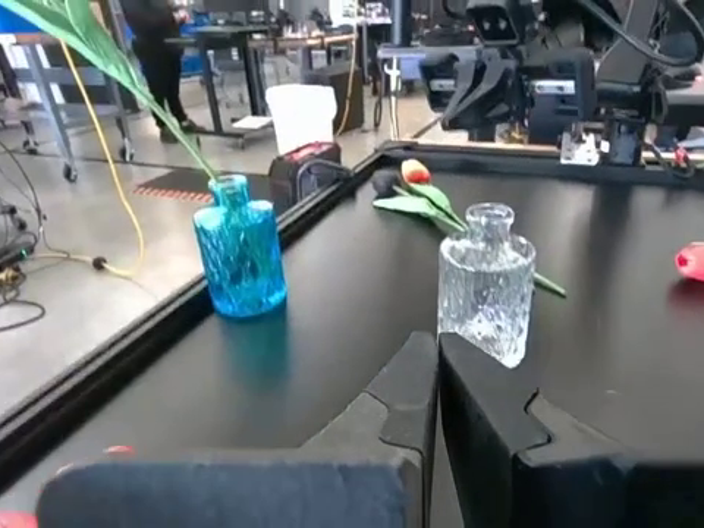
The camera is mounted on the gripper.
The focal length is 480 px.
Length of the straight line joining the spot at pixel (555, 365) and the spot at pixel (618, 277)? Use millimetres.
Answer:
151 mm.
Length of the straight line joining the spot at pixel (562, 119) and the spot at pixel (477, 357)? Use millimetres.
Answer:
393 mm.
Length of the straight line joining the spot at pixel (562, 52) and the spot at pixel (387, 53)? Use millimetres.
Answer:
761 mm.
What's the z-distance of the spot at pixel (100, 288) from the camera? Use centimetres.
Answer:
230.0 cm.
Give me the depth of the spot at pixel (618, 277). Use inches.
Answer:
16.3 in.
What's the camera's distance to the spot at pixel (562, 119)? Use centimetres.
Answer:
41.2 cm.
